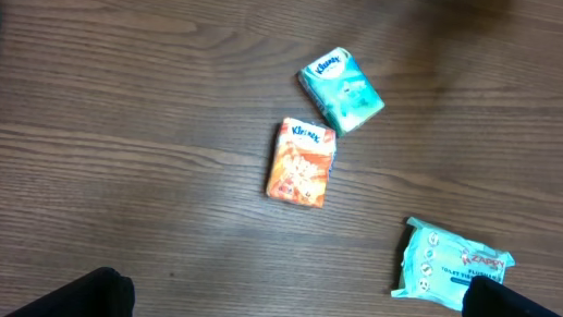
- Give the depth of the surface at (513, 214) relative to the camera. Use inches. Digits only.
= 15.2
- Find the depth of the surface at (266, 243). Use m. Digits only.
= 0.330
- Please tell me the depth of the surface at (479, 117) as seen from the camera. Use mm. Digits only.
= 395
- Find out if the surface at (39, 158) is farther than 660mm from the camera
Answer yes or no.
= no
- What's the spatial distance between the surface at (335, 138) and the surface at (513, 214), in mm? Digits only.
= 224
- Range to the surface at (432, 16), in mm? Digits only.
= 404
